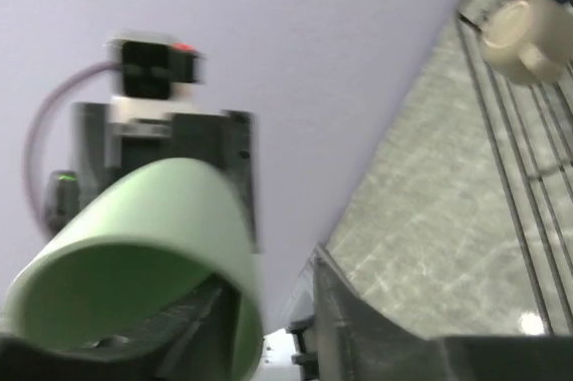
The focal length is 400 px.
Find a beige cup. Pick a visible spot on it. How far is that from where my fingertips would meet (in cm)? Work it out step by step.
Where the fingertips would meet: at (275, 268), depth ≈ 14.9 cm
Beige cup: at (530, 41), depth ≈ 30.8 cm
Forward = object depth - fingertip depth = 30.8 - 14.9 = 15.9 cm
Right of the fingertips ≈ 19.6 cm
Down from the fingertips ≈ -15.9 cm
Total distance = √(forward² + right² + down²) = √(15.9² + 19.6² + (-15.9)²) = 29.8 cm
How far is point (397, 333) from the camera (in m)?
0.079
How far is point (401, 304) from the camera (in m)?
0.613
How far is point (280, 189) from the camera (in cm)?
77.2
